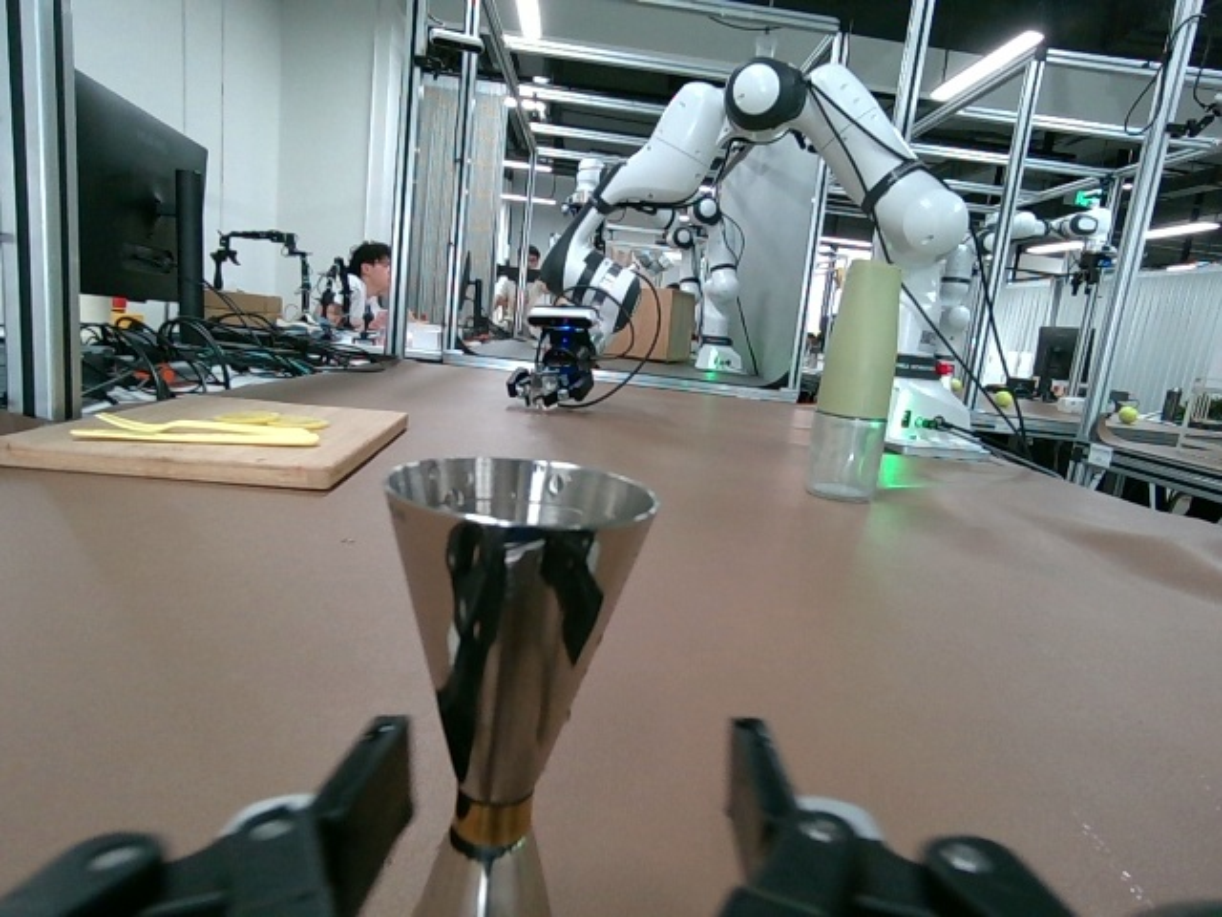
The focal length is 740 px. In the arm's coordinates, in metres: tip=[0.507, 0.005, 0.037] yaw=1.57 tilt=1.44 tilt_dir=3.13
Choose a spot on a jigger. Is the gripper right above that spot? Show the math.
Jigger: at (520, 549)
Spot straight below the gripper: (570, 746)
Offset right in the image: about -0.010 m
Offset up in the image: about -0.044 m (measured parallel to the ground, though from here the point appears above the landing spot)
Image right, in the arm's axes = (cos(yaw), sin(yaw)) = (cos(1.57), sin(1.57)) = (0.001, 1.000)
Image up, in the arm's axes = (-sin(yaw), cos(yaw)) = (-1.000, 0.001)
Move = offset right * image right + offset up * image up = -0.010 * (0.001, 1.000) + (-0.044) * (-1.000, 0.001) = (0.044, -0.010) m
New position = tip + move = (0.507, 0.005) + (0.044, -0.010) = (0.551, -0.005) m
Distance to move = sqrt(0.044^2 + (-0.010)^2) = 0.045 m
Lined up (within 0.02 m)? 0.045 >= 0.02, so no
